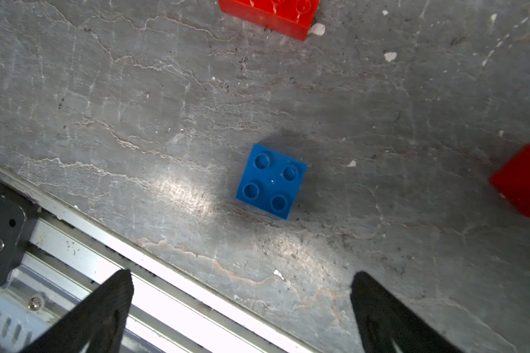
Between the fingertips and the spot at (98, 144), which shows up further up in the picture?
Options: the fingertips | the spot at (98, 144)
the spot at (98, 144)
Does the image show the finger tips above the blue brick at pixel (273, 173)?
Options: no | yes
no
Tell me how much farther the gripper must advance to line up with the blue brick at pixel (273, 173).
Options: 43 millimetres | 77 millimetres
43 millimetres
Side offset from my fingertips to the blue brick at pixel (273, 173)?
14 millimetres to the right
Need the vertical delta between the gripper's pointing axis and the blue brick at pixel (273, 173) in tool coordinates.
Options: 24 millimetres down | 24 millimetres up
24 millimetres up
